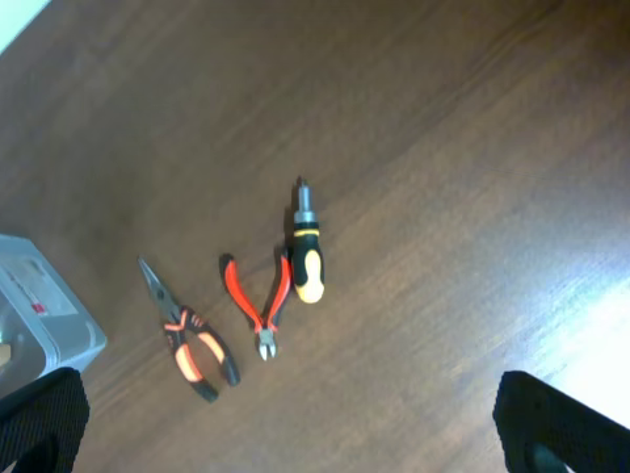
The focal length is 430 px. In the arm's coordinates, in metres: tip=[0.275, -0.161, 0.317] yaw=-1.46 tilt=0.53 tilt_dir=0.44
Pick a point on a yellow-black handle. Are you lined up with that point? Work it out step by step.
Yellow-black handle: at (307, 256)
Going straight down, the gripper lands at: (355, 295)
Gap right in the image ≈ -0.043 m
Gap up in the image ≈ 0.037 m
Image right, in the arm's axes = (cos(yaw), sin(yaw)) = (cos(-1.46), sin(-1.46)) = (0.111, -0.994)
Image up, in the arm's axes = (-sin(yaw), cos(yaw)) = (0.994, 0.111)
Move = gap right × image right + gap up × image up = -0.043 × (0.111, -0.994) + 0.037 × (0.994, 0.111) = (0.032, 0.047) m
Target = tip + move = (0.275, -0.161) + (0.032, 0.047) = (0.307, -0.114) m
Length of the move = √(0.032² + 0.047²) = 0.057 m
Lined up (within 0.02 m)? 0.057 ≥ 0.02, so no
